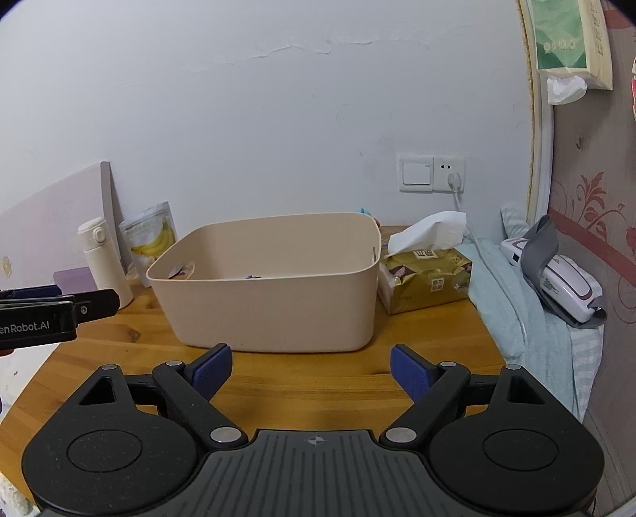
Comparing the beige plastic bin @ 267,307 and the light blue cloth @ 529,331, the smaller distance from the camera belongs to the beige plastic bin.
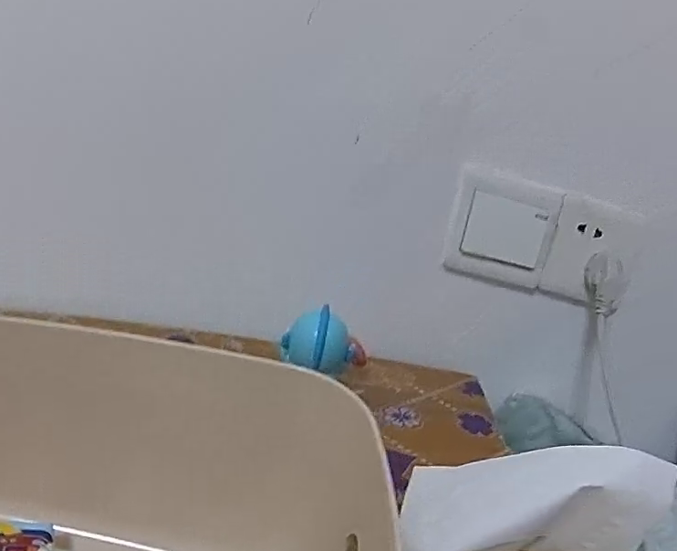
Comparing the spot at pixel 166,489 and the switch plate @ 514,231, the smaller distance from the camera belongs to the spot at pixel 166,489.
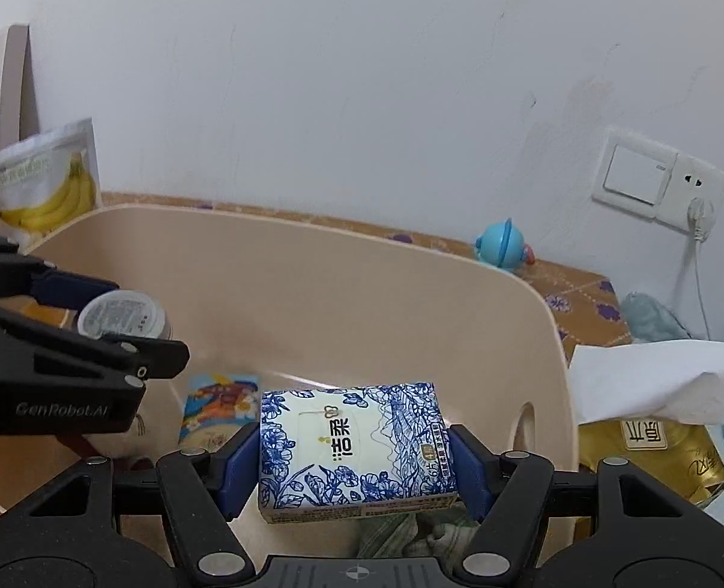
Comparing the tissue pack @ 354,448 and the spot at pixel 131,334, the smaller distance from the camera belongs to the tissue pack @ 354,448.
